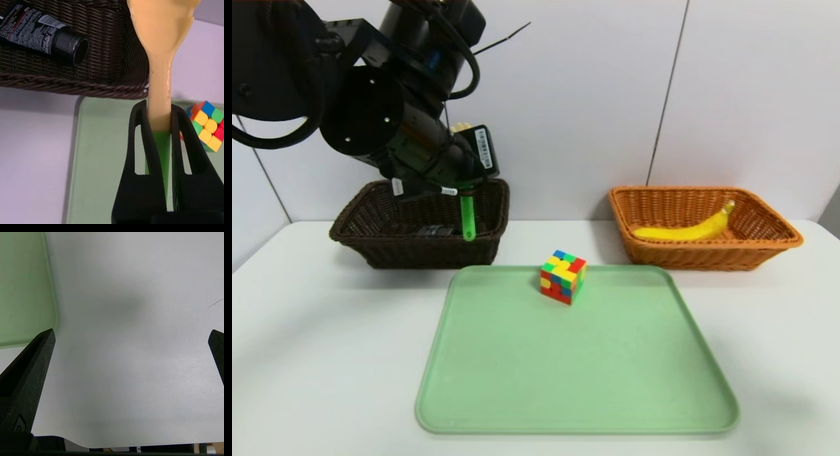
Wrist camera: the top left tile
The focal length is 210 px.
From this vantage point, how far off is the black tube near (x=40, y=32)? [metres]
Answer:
0.299 metres.
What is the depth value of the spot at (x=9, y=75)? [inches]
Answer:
That's 9.4 inches.
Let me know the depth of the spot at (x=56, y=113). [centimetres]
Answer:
About 33.3 centimetres from the camera.
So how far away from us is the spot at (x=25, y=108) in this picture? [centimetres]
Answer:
I'd estimate 33.0 centimetres.
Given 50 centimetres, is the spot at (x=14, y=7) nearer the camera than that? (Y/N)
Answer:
Y
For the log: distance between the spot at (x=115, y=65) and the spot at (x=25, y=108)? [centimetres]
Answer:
approx 14.8 centimetres
